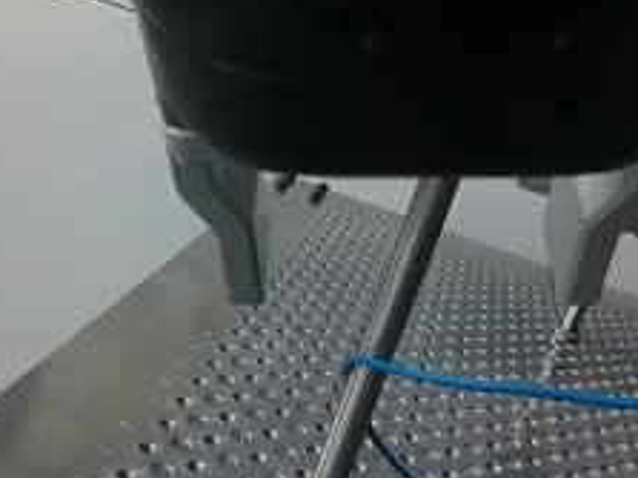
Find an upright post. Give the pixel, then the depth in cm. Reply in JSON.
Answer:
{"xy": [381, 330], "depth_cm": 26.8}

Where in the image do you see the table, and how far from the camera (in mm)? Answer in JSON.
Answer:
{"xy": [144, 442], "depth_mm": 343}

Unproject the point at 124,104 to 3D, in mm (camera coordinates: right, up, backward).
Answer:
(-279, 193, -1262)

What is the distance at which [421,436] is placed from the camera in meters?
0.41

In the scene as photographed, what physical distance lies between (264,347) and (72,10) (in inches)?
36.63

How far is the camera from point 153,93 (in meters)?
1.25

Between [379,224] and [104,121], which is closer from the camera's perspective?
[379,224]

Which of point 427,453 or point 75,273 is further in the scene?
point 75,273

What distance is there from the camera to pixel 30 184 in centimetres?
133.3

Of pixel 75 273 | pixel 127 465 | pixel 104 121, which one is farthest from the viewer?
pixel 75 273

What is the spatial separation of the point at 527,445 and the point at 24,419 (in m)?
0.24

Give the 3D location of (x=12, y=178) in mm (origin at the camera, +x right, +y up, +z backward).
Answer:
(-463, 91, -1337)

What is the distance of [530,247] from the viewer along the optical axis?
1.20 m

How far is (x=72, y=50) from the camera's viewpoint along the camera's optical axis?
125.4 centimetres

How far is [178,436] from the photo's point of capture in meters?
0.35

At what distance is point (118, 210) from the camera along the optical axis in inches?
51.75

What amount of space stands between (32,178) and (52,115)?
0.348 ft

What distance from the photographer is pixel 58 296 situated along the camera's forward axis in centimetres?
138.1

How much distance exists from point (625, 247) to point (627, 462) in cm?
77.1
